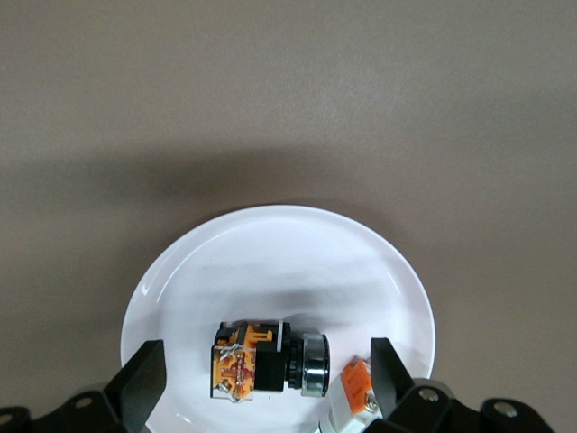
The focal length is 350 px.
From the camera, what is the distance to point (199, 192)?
200 millimetres

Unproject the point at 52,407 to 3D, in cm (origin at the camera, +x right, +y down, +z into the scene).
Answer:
(-15.4, 12.2, 22.3)

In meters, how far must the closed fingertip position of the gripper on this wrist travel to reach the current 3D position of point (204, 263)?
0.07

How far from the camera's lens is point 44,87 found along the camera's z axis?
7.16 inches

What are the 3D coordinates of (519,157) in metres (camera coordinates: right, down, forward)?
(0.137, -0.036, 0.206)

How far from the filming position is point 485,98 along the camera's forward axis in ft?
0.65

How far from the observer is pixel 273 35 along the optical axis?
0.18 m

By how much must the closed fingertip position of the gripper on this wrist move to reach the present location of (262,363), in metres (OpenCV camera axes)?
(-0.005, 0.021, 0.031)

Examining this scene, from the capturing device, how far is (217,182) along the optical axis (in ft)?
0.65

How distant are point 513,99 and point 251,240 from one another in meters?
0.17

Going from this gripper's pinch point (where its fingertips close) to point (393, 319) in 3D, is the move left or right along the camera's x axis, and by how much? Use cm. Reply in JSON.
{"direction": "right", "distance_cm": 7.6}

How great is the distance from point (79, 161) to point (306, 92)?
0.428 ft

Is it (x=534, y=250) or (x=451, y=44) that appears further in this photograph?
(x=534, y=250)

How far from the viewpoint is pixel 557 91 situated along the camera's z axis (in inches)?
7.83

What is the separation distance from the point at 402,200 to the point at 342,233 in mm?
42

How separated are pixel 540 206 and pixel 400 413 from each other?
0.18m

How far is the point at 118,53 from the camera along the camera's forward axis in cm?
18.0

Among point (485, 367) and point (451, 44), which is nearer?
point (451, 44)

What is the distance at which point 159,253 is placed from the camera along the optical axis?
206 millimetres

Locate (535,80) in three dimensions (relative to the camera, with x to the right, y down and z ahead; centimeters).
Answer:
(14.0, -7.8, 19.7)

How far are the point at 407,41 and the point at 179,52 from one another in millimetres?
122

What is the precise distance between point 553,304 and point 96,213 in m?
0.29

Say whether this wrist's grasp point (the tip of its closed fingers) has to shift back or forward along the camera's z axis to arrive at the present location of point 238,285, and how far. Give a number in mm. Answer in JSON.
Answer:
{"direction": "forward", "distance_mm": 46}

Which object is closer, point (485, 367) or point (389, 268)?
point (389, 268)

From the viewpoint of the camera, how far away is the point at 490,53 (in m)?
0.19
